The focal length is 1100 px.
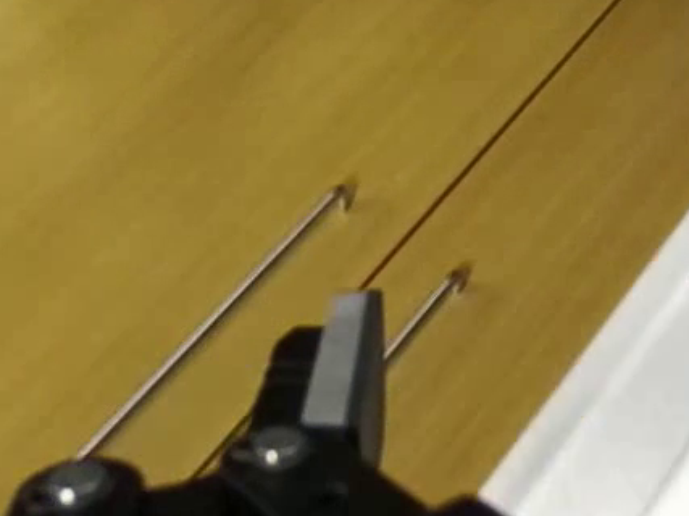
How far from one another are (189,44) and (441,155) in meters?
0.443

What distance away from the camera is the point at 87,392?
1480 millimetres

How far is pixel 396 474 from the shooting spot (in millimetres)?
1400

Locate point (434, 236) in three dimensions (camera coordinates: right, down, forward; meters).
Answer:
(0.130, -0.031, 1.555)

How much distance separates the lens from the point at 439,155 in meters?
1.615

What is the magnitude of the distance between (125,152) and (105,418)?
40.8 centimetres

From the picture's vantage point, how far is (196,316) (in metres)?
1.519

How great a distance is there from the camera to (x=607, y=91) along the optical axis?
65.02 inches

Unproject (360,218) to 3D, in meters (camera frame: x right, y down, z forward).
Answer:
(0.026, -0.057, 1.573)

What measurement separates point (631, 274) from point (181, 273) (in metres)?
0.622

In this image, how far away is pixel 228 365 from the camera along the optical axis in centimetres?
148.3

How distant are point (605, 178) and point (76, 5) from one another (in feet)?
2.889

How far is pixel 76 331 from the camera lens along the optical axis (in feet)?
4.991

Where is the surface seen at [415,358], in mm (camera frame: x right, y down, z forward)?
(97, 133, 1469)

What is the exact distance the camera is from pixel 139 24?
1767 millimetres

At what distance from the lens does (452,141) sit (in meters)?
1.626

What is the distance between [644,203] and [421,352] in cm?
39.4

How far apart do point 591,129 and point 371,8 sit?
1.340 feet
